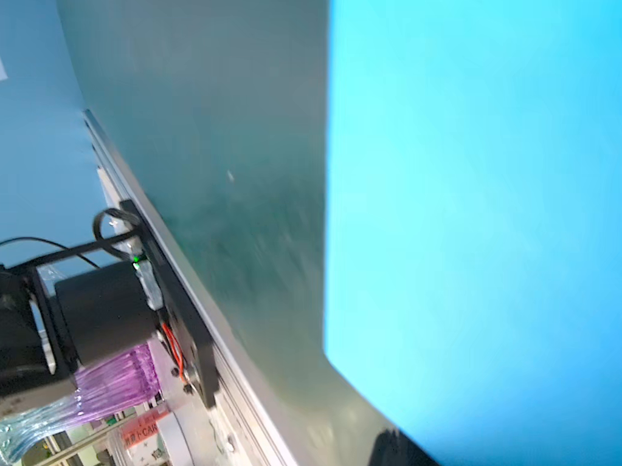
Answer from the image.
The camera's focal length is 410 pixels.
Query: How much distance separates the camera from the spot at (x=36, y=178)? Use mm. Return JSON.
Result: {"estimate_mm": 575}
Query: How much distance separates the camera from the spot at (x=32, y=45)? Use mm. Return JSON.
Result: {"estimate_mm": 504}
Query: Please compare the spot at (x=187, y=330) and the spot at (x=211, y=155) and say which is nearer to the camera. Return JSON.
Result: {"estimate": "spot at (x=211, y=155)"}
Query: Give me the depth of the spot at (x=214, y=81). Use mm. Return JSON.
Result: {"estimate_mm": 128}
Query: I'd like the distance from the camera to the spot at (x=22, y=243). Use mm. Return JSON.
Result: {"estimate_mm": 609}
